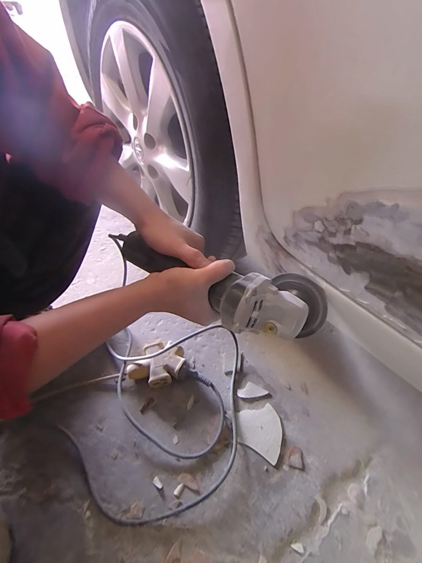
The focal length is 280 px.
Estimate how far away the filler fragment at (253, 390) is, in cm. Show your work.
Endpoints: (236, 395), (269, 392)
Actual size ≈ 6.3 cm
Apparent size = √((269 - 236)² + (395 - 392)²) = 33 px
Depth = focal length · actual size / apparent size = 280 · 6.3 / 33 = 53.5 cm
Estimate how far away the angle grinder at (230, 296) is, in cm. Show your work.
Endpoints: (122, 258), (327, 312)
Actual size ≈ 28.8 cm
Apparent size = √((327 - 122)² + (312 - 258)²) = 212 px
Depth = focal length · actual size / apparent size = 280 · 28.8 / 212 = 38.0 cm
